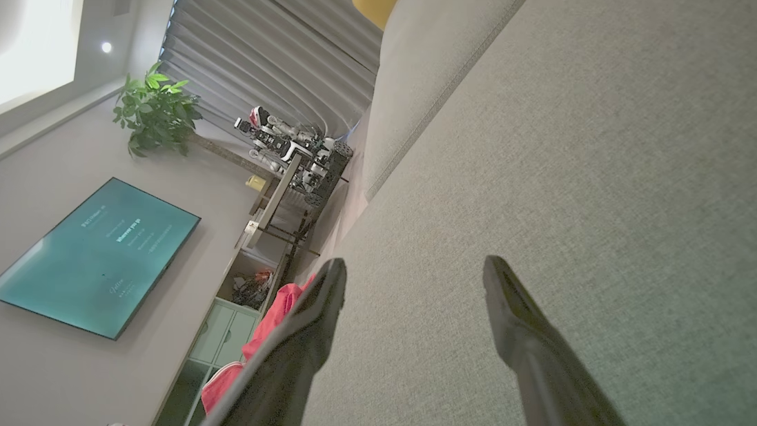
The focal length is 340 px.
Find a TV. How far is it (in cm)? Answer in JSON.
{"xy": [81, 280], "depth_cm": 195.8}
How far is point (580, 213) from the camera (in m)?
0.176
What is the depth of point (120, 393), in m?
1.792
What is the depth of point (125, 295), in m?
2.052
